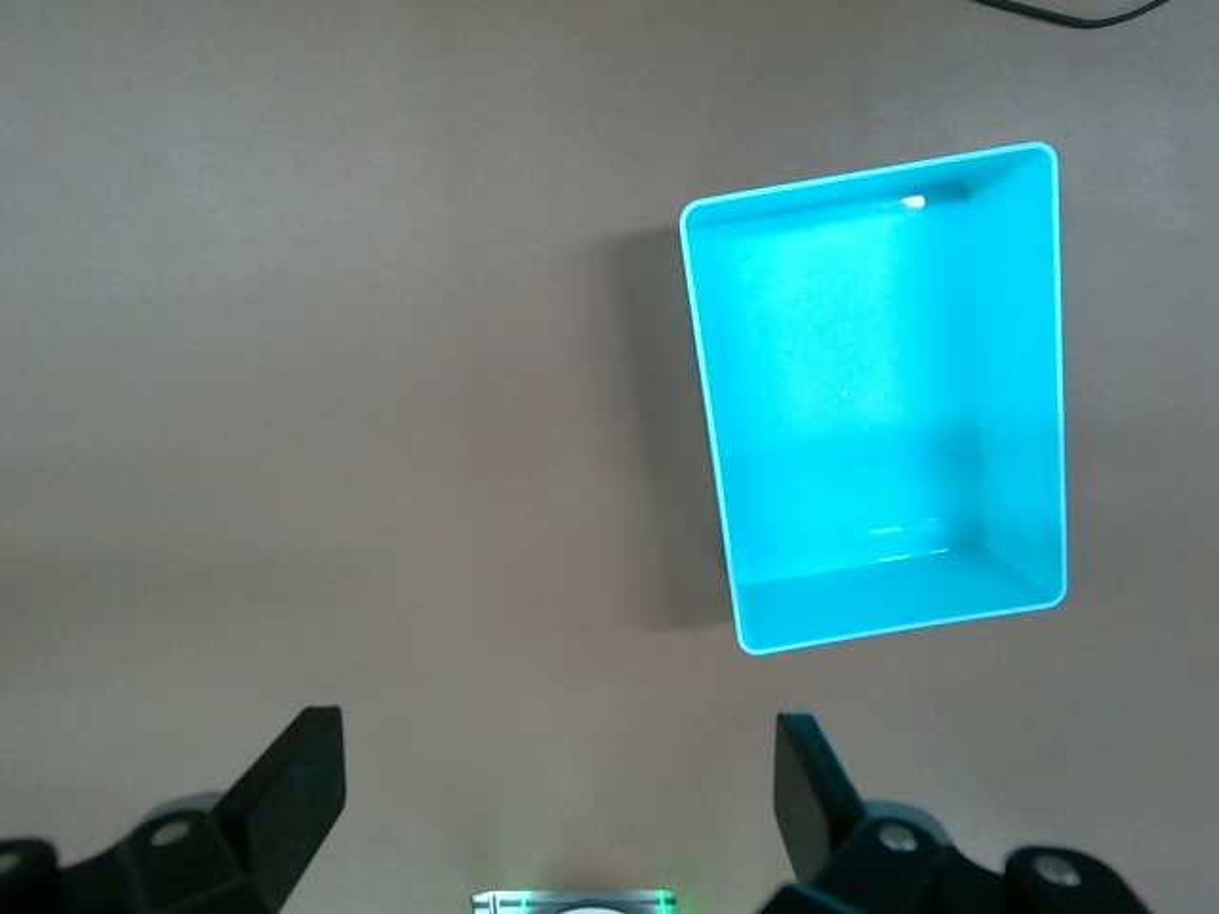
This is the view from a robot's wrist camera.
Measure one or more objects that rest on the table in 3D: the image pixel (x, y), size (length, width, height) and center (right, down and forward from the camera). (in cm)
1. blue plastic bin: [880, 362], [31.9, 22.7, 10.8], [19.0, -3.9, 54.4] cm

